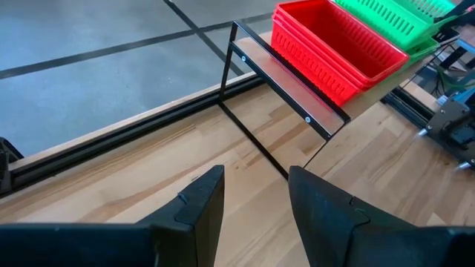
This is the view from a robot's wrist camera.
**how far in front of the tool tip is the red basket at (358,49), along the approach
[A] 118cm
[B] 43cm
[C] 72cm
[D] 26cm**
[D] 26cm

**Measure how far the red basket at (358,49) sits above or below the gripper's centerline in the wrist view.
[A] up by 6cm
[B] down by 6cm**
[A] up by 6cm

**How far left/right must the TCP travel to sit in line with the red basket at (358,49)?
[A] left by 16cm
[B] right by 16cm**
[B] right by 16cm

